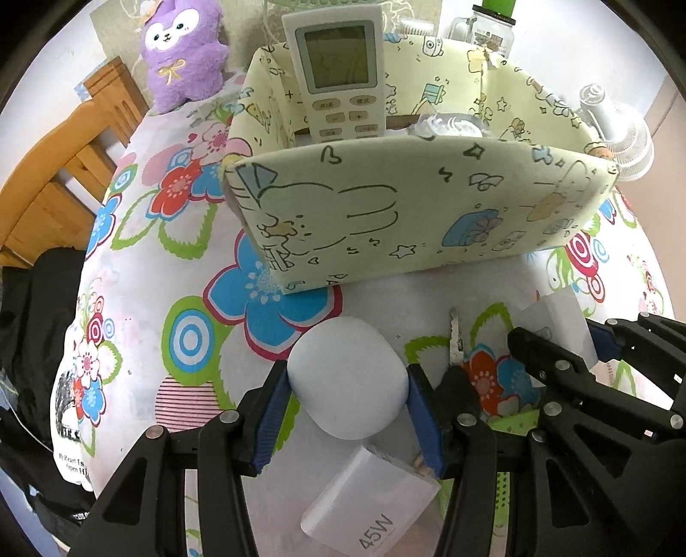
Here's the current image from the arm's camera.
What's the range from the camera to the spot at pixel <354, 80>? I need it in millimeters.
Maybe 97mm.
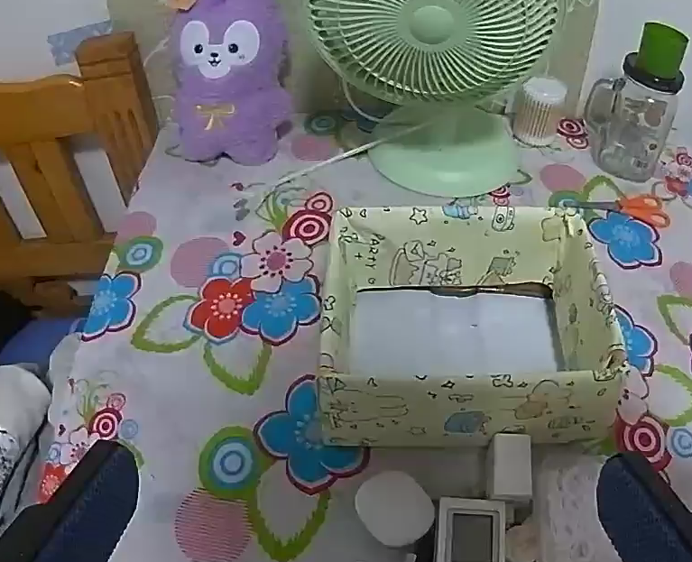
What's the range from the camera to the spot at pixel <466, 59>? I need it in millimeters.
Maybe 415mm.
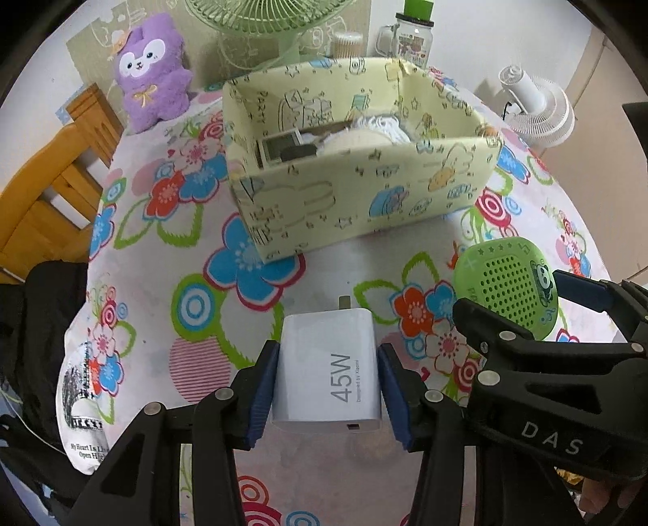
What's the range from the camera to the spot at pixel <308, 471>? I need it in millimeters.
Maybe 144mm.
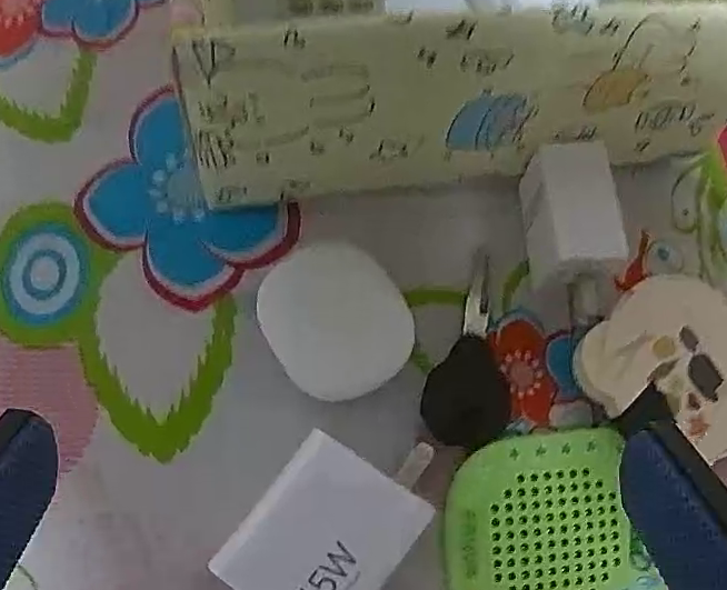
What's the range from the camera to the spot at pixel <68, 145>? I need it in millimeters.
Maybe 257mm.
